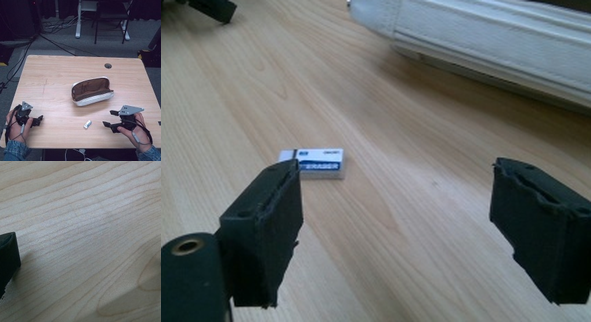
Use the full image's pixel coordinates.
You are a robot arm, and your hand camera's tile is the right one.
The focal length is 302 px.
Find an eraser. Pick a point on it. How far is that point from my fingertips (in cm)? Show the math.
Where the fingertips would meet: pixel (394, 173), depth ≈ 11.2 cm
Eraser: pixel (312, 162), depth ≈ 19.1 cm
Forward = object depth - fingertip depth = 19.1 - 11.2 = 7.9 cm
Right of the fingertips ≈ -4.6 cm
Down from the fingertips ≈ -0.2 cm
Total distance = √(forward² + right² + down²) = √(7.9² + (-4.6)² + (-0.2)²) = 9.1 cm
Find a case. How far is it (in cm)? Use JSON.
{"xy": [521, 49], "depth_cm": 14.9}
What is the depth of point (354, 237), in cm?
17.1
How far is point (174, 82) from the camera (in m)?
0.27
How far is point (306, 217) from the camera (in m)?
0.18
